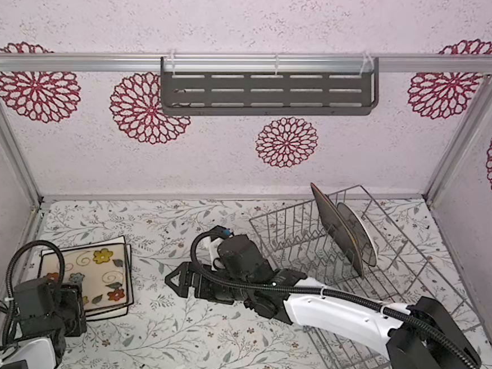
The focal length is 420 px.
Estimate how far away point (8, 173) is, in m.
1.16
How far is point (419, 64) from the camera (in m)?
0.95
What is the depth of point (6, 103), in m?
1.03
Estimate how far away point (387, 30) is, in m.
0.91
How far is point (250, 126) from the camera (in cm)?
110.2
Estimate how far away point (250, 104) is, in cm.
94.9
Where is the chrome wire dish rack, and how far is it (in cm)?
(342, 239), 106.2 cm
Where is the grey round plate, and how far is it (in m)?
(360, 232), 0.935 m
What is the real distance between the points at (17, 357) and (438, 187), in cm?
118.6
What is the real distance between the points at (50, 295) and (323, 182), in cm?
84.5
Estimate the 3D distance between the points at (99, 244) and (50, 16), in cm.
53.4
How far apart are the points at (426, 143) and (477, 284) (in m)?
0.40
